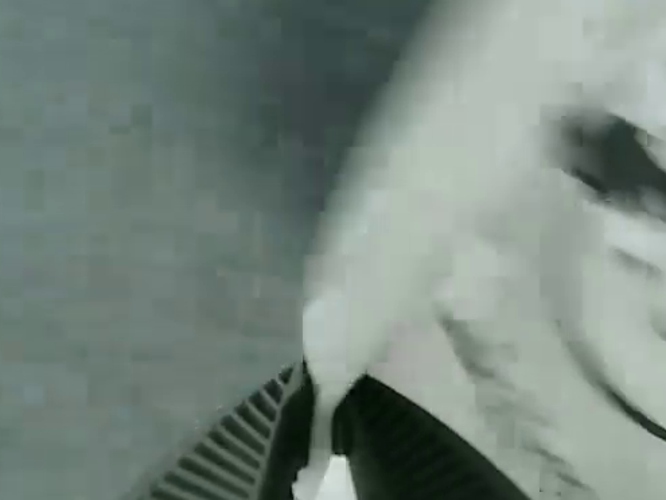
<question>Of the surface at (x=374, y=140) and the surface at (x=19, y=497), is the latter farther from the camera? Write 1 for yes and 0 for no.</question>
<answer>1</answer>
<question>For the log: distance between the surface at (x=50, y=134) and the surface at (x=279, y=320)? A rough figure will do.</question>
<answer>0.08 meters</answer>
<question>Of the surface at (x=96, y=332) and the surface at (x=195, y=18), which sits deeper in the scene?</question>
<answer>the surface at (x=96, y=332)</answer>
